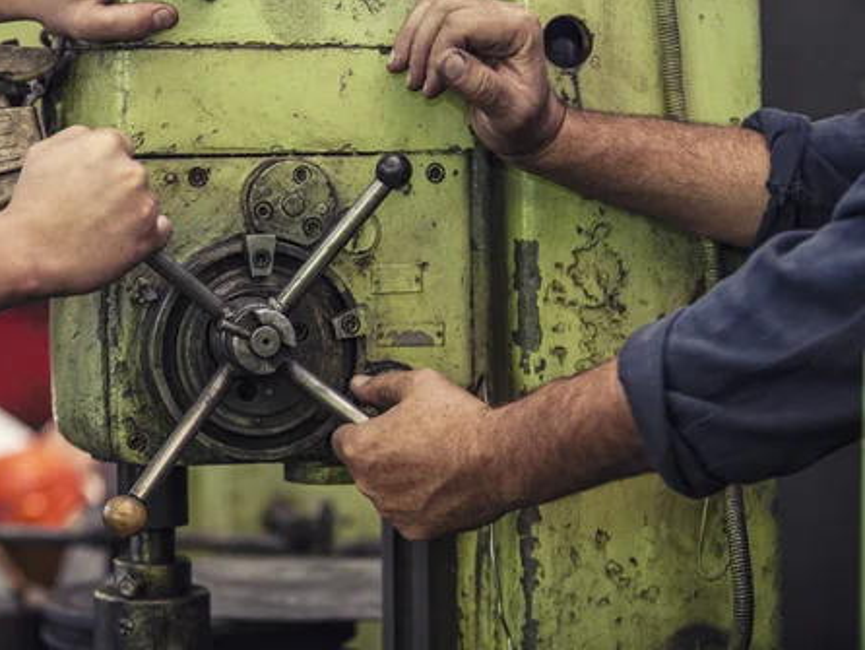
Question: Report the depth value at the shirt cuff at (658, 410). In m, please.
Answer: ~1.67 meters

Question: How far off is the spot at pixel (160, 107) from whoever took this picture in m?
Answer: ~1.85 meters

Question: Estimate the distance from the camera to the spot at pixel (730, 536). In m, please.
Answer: ~1.91 meters

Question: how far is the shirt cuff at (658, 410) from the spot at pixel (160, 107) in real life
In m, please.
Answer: ~0.44 meters

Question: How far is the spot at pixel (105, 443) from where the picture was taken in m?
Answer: ~1.87 meters

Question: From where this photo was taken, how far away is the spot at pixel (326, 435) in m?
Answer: ~1.89 meters

